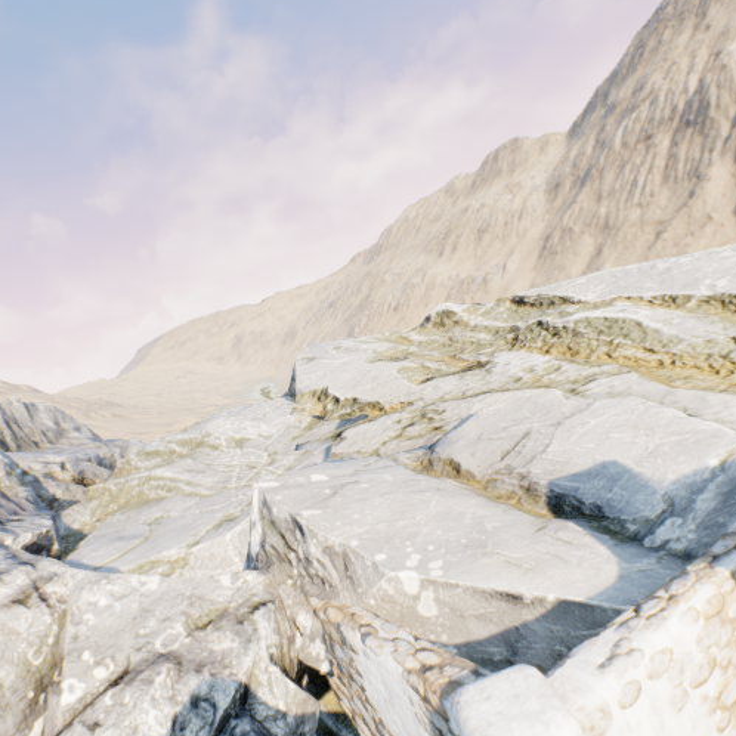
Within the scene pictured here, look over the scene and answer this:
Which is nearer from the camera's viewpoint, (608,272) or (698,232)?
(608,272)

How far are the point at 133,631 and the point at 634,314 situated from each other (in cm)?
1197

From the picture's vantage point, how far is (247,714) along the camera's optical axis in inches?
199

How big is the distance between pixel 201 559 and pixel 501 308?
1121 cm

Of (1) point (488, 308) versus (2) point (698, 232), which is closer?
(1) point (488, 308)

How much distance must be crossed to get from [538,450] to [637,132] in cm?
6481

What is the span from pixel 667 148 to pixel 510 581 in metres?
60.1

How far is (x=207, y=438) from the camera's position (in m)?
14.5

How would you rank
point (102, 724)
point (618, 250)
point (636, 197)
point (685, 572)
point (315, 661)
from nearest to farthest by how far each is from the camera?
point (685, 572) < point (102, 724) < point (315, 661) < point (618, 250) < point (636, 197)

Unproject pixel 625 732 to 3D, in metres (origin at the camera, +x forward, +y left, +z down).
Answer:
(3.37, -1.85, 2.64)

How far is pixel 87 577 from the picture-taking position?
20.6 feet

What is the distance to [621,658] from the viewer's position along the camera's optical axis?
11.7 ft

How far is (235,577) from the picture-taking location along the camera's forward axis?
6.44m

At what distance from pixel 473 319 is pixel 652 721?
1260 centimetres

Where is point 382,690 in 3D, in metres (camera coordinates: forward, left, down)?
(4.83, -0.14, 3.43)

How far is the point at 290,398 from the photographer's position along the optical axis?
1664 cm

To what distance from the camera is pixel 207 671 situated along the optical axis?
5326 mm

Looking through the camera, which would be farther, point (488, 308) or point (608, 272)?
point (488, 308)

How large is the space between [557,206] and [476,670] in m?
74.1

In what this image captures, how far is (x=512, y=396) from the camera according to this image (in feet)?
35.6

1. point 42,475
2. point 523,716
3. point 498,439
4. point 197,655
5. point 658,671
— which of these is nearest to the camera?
point 523,716

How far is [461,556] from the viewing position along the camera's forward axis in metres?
5.67

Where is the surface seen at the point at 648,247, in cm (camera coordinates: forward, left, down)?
(4436, -2480, -1052)
